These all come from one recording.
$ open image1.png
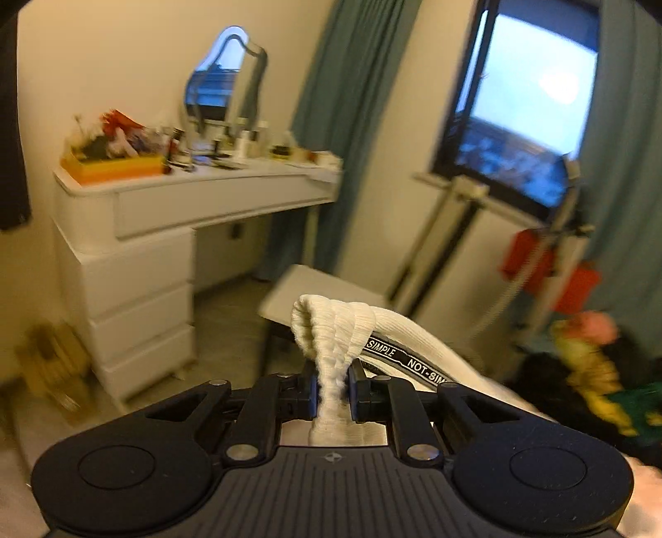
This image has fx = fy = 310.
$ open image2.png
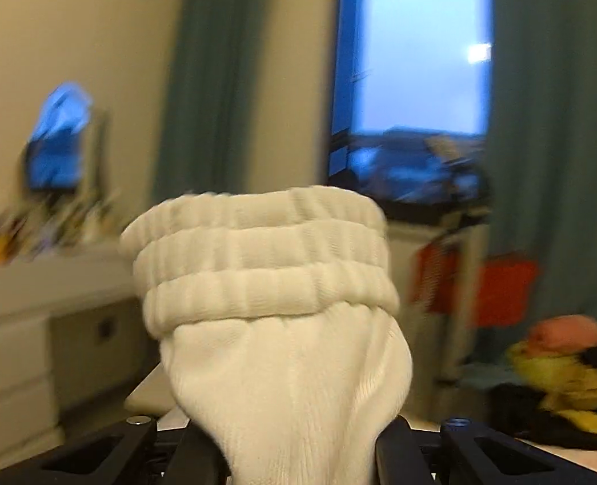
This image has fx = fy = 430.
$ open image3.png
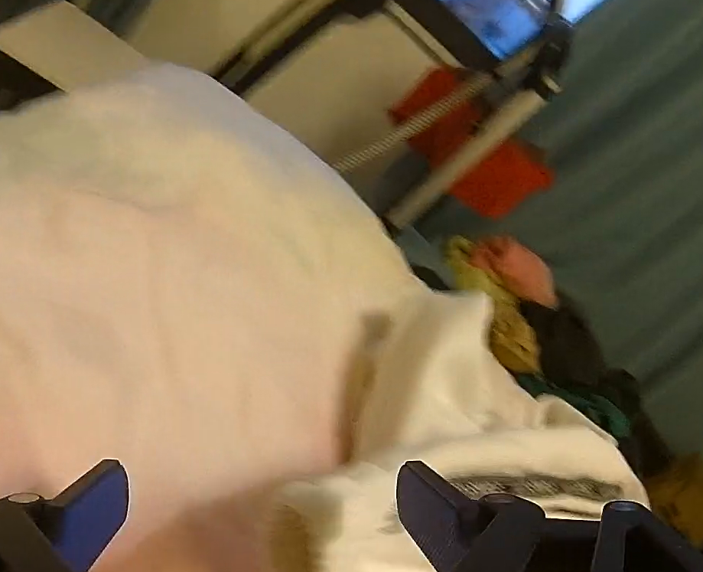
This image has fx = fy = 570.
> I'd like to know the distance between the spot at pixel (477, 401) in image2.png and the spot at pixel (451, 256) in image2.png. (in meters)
Estimated: 0.493 m.
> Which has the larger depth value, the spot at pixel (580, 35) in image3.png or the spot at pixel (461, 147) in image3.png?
The spot at pixel (580, 35) in image3.png, I'd say.
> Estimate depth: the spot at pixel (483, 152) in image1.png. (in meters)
The spot at pixel (483, 152) in image1.png sits about 1.302 m away.
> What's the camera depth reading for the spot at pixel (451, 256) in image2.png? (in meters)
That's 1.054 m.
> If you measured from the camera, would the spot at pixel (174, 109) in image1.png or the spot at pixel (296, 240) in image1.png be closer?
The spot at pixel (174, 109) in image1.png sits closer.
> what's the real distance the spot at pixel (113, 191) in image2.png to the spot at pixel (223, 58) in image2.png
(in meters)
Just about 0.744 m.
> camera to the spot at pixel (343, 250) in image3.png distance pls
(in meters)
It's 0.450 m away.
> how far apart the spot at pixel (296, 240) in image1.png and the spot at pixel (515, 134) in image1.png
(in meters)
About 1.283 m apart.
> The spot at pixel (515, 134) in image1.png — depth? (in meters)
The depth is 1.190 m.
